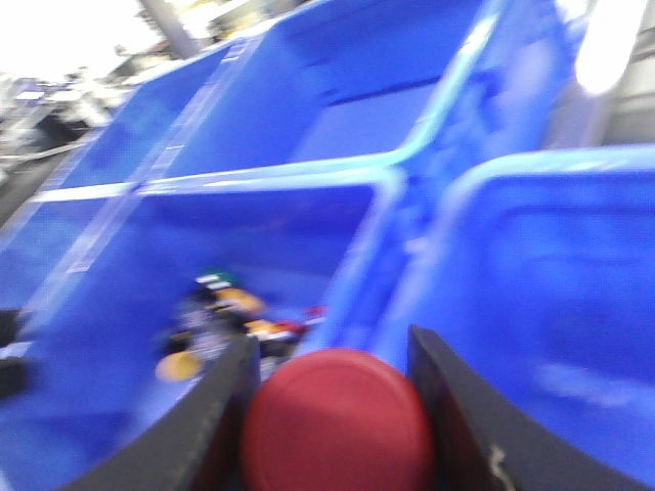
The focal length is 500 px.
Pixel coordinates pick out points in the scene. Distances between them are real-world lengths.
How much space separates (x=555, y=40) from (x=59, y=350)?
2.030 ft

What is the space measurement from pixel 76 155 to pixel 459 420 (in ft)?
3.515

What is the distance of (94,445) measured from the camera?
1.983 feet

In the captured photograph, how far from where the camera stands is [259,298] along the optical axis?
602 millimetres

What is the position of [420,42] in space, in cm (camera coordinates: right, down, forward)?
(12.2, -24.4, 64.6)

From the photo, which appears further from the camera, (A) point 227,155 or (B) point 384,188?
(A) point 227,155

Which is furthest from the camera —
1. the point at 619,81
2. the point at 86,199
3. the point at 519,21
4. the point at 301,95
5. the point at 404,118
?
the point at 301,95

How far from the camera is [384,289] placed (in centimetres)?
32.9

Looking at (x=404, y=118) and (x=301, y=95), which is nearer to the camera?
(x=404, y=118)

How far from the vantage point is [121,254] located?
2.024ft

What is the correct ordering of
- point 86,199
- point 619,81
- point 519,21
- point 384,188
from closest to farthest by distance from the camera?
1. point 384,188
2. point 519,21
3. point 619,81
4. point 86,199

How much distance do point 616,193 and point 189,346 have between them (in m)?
0.489

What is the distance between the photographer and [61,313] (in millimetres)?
572

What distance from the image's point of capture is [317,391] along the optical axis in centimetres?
9.0

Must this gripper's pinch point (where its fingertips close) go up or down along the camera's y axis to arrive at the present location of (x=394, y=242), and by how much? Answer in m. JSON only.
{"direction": "up", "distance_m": 0.026}

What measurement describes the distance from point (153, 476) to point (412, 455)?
0.136 feet

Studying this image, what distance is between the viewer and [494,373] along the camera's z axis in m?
0.324

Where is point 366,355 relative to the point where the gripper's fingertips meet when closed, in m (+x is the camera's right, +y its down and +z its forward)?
(0.005, -0.009, -0.022)

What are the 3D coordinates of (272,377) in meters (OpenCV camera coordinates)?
(-0.009, 0.026, 0.093)

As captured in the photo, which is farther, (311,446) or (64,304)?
(64,304)

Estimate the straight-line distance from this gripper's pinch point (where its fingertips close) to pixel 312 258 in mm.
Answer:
414

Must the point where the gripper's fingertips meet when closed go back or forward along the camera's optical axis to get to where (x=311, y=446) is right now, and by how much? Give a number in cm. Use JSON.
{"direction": "back", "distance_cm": 3.1}

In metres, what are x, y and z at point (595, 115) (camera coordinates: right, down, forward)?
(0.255, -0.112, 0.479)

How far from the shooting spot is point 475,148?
406 mm

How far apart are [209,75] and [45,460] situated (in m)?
0.638

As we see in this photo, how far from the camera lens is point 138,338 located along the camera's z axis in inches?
25.05

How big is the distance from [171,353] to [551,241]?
18.16 inches
